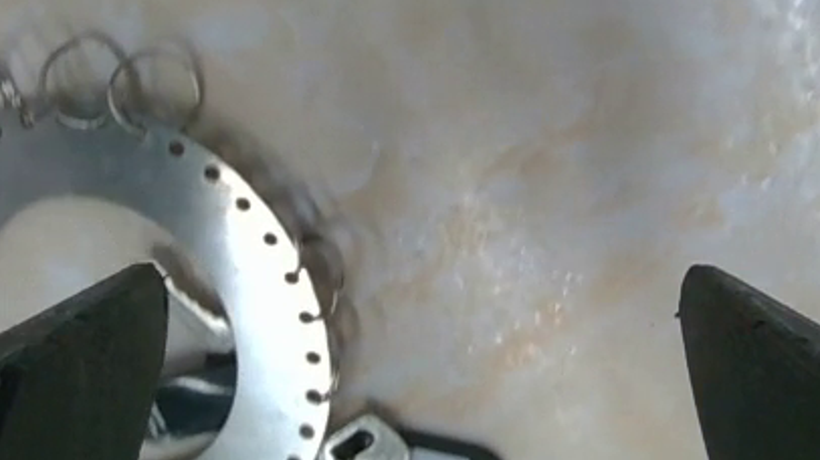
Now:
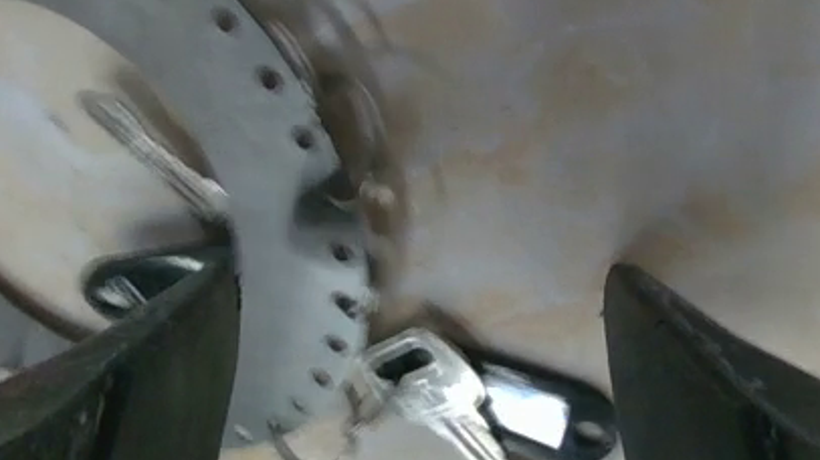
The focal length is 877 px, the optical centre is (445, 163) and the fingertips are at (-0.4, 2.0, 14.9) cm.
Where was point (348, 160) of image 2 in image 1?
[319, 291]
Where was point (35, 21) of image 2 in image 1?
[102, 215]
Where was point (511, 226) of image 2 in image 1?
[425, 333]
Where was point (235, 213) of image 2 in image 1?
[235, 340]
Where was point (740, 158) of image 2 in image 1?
[559, 274]
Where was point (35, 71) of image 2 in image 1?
[91, 252]
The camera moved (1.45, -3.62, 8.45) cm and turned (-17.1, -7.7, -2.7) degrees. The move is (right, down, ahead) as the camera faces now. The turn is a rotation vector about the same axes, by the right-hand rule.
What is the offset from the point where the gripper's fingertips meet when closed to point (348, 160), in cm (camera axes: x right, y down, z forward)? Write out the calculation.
In image 1: (319, 291)
Lens distortion: small
Corrected for the turn = (319, 291) rotated by (17.1, 7.7, 2.7) degrees = (439, 24)
Shift in y = 24 - 160 = -136 px
Pixels from centre = 24 - 163 = -139 px
Depth = (focal length * move down - pixels from centre * move ahead) / shift = (877 * (-3.62) - (-139) * 8.45) / (-136) = (-3174.74 - (-1174.55)) / (-136) = -2000.19 / (-136) = 14.7 cm
Right of the camera = (x - centre x) * depth / focal length = (348 - 445) * 14.7 / 877 = -1.6 cm
Down from the camera = (y - centre y) * depth / focal length = (160 - 163) * 14.7 / 877 = -0.1 cm
From the fingertips = (right, down, depth) - fingertips = (-1.6, -0.1, 14.7) - (-0.4, 2.0, 14.9) = (-1.2, -2.1, -0.2) cm
Would the fingertips close on that exact spot? maybe
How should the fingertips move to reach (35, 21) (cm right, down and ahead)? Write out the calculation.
In image 1: (102, 215)
Lens distortion: small
Corrected for the turn = (102, 215) rotated by (17.1, 7.7, 2.7) degrees = (229, -61)
Shift in x = 229 - 35 = 194 px
Pixels from centre = 229 - 445 = -216 px
Depth = (focal length * move right - pixels from centre * move ahead) / shift = (877 * 1.45 - (-216) * 8.45) / 194 = (1271.65 - (-1825.2)) / 194 = 3096.85 / 194 = 16.0 cm
Right of the camera = (x - centre x) * depth / focal length = (35 - 445) * 16.0 / 877 = -7.5 cm
Down from the camera = (y - centre y) * depth / focal length = (21 - 163) * 16.0 / 877 = -2.6 cm
From the fingertips = (right, down, depth) - fingertips = (-7.5, -2.6, 16.0) - (-0.4, 2.0, 14.9) = (-7.1, -4.6, 1.1) cm
Would the fingertips close on that exact spot? no
